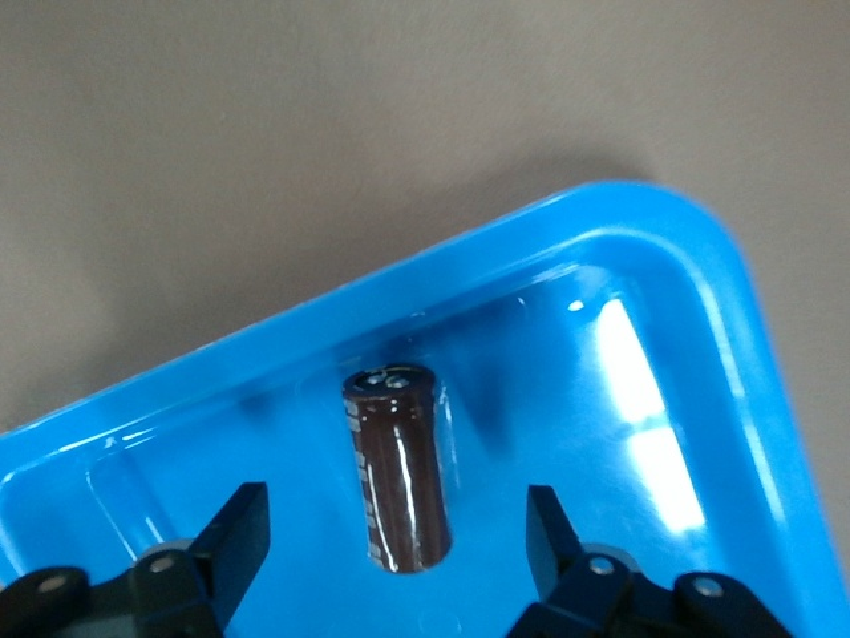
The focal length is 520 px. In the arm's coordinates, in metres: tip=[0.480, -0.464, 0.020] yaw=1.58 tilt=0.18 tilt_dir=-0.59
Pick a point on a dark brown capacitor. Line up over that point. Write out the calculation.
Dark brown capacitor: pixel (399, 465)
Going straight down, the gripper lands at: (396, 519)
Offset right in the image ≈ 0.003 m
Offset up in the image ≈ 0.024 m
Image right, in the arm's axes = (cos(yaw), sin(yaw)) = (cos(1.58), sin(1.58)) = (-0.009, 1.000)
Image up, in the arm's axes = (-sin(yaw), cos(yaw)) = (-1.000, -0.009)
Move = offset right × image right + offset up × image up = 0.003 × (-0.009, 1.000) + 0.024 × (-1.000, -0.009) = (-0.024, 0.003) m
New position = tip + move = (0.480, -0.464) + (-0.024, 0.003) = (0.456, -0.461) m
Distance to move = √((-0.024)² + 0.003²) = 0.024 m
Already lined up (within 0.02 m)? 0.024 ≥ 0.02, so no
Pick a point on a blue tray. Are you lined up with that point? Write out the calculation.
Blue tray: pixel (603, 212)
Going straight down, the gripper lands at: (396, 519)
Offset right in the image ≈ 0.056 m
Offset up in the image ≈ 0.095 m
Image right, in the arm's axes = (cos(yaw), sin(yaw)) = (cos(1.58), sin(1.58)) = (-0.009, 1.000)
Image up, in the arm's axes = (-sin(yaw), cos(yaw)) = (-1.000, -0.009)
Move = offset right × image right + offset up × image up = 0.056 × (-0.009, 1.000) + 0.095 × (-1.000, -0.009) = (-0.096, 0.055) m
New position = tip + move = (0.480, -0.464) + (-0.096, 0.055) = (0.384, -0.409) m
Distance to move = √((-0.096)² + 0.055²) = 0.111 m
Lined up (within 0.02 m)? 0.111 ≥ 0.02, so no
